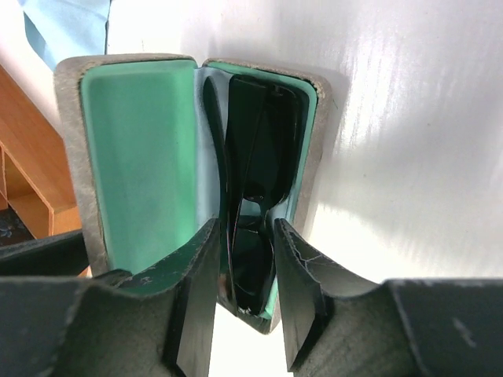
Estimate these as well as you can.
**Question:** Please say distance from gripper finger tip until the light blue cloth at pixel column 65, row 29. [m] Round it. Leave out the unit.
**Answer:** 0.19

